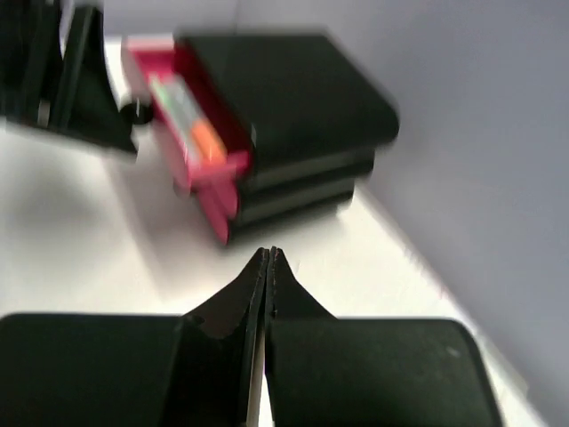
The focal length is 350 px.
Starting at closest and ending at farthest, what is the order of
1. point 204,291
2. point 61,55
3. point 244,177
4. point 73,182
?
point 61,55
point 244,177
point 204,291
point 73,182

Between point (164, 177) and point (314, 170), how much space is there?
228 mm

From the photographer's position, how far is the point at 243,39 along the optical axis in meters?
0.384

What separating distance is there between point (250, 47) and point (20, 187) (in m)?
0.313

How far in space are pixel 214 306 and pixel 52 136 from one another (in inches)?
9.25

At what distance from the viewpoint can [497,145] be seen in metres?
0.403

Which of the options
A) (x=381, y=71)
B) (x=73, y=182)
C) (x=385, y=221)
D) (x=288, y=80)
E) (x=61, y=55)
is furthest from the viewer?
(x=385, y=221)

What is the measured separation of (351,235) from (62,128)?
386 mm

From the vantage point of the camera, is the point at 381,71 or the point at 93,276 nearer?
the point at 93,276

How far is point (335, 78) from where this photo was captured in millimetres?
390

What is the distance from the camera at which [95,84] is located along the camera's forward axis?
262 millimetres

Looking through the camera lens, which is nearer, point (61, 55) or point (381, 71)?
point (61, 55)

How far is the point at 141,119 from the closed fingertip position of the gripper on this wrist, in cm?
22.1

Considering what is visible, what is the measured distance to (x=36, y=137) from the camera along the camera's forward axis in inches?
17.74

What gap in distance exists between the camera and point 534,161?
0.375 meters

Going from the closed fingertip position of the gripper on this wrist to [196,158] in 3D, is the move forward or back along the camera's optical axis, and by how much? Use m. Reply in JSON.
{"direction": "forward", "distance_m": 0.162}

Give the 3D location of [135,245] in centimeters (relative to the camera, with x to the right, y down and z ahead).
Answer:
(-17.5, 3.1, 40.7)

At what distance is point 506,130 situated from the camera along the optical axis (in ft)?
1.279

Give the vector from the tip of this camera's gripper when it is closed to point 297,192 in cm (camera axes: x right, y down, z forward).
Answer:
(2.0, -4.5, 23.0)

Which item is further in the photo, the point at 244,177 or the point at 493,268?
the point at 493,268

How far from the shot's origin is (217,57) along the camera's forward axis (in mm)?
349

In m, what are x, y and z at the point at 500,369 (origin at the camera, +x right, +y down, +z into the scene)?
(0.287, 0.201, 0.459)

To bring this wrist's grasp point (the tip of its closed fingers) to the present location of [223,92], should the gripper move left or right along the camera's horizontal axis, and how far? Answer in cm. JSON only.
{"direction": "left", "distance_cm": 5.0}

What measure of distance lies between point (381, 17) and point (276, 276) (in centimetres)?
48.8

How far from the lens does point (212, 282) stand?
0.409 metres

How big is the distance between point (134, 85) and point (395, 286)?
40.5cm

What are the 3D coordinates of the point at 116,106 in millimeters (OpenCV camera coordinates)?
(-138, -92, 283)
